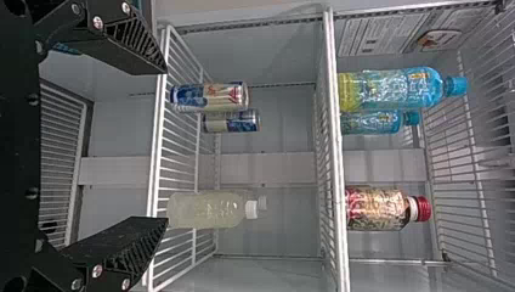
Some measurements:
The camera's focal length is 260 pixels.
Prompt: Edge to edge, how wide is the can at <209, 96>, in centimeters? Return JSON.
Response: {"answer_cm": 4.6}

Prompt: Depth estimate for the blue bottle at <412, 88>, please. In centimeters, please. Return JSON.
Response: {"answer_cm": 40.0}

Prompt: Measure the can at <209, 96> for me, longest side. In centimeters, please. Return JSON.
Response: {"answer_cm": 13.9}

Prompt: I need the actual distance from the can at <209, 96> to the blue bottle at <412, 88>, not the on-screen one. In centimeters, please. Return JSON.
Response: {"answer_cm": 32.3}

